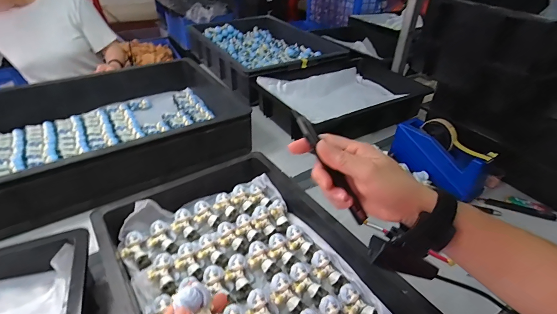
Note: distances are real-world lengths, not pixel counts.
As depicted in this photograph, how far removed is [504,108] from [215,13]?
1849 mm

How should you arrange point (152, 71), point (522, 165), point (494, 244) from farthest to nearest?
point (152, 71), point (522, 165), point (494, 244)

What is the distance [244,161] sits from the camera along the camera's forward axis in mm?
610

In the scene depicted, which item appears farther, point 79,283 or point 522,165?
point 522,165

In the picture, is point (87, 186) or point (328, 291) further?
point (87, 186)

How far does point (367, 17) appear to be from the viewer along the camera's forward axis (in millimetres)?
1389

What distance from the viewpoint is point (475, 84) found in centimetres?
57.4

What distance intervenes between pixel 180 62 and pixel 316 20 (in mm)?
1723

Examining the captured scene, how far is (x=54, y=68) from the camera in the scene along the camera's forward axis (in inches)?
45.54

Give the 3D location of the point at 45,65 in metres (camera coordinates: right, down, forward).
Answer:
(-0.858, -0.335, 1.149)

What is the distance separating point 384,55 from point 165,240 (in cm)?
99.4

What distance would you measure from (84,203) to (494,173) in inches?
32.03

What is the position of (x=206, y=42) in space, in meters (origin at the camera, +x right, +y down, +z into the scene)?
(-0.264, -0.421, 1.144)

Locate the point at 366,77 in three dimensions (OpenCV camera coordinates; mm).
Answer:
(282, -255, 1000)

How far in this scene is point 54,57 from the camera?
113.6 centimetres

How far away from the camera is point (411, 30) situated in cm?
86.1

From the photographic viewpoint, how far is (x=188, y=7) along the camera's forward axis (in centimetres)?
193.1

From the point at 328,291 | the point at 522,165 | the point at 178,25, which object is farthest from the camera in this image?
the point at 178,25

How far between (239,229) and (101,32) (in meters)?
1.064

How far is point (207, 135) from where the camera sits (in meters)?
0.685

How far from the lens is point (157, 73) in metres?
0.917

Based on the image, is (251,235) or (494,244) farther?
(251,235)

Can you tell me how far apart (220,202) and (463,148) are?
1.549ft
